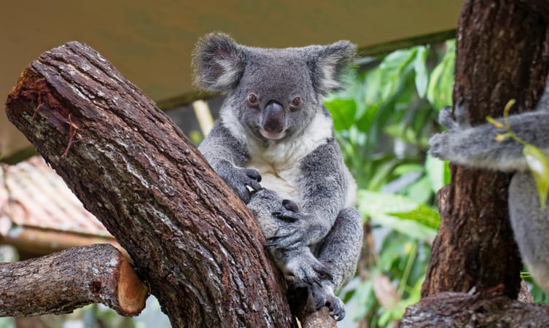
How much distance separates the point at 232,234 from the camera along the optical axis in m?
2.54

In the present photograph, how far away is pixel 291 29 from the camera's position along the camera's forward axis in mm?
5051

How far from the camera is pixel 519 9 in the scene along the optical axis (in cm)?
186

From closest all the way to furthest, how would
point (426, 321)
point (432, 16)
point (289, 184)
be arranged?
point (426, 321) → point (289, 184) → point (432, 16)

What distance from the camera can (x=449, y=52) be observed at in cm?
639

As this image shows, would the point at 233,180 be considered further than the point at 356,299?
No

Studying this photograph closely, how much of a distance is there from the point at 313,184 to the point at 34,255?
5.13 metres

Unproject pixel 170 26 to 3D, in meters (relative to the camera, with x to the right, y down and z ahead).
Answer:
(-0.91, -1.20, 4.85)

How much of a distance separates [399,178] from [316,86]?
15.5 feet

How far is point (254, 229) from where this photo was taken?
2680 mm

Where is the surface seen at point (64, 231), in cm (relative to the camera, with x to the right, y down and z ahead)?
(-246, 79, 651)

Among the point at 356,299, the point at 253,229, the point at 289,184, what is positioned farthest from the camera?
the point at 356,299

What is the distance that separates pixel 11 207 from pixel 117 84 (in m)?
4.84

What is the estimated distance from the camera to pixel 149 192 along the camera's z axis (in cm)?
240

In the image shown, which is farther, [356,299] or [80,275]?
[356,299]

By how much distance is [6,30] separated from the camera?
465 centimetres

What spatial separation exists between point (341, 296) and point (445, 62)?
3602 mm

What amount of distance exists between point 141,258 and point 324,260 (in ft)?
3.56

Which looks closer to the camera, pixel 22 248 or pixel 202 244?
pixel 202 244

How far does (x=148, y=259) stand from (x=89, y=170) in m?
0.48

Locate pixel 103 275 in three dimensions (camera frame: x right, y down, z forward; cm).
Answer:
(-75, 49, 241)

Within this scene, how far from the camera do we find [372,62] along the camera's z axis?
8875mm

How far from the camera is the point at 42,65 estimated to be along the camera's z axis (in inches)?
92.7
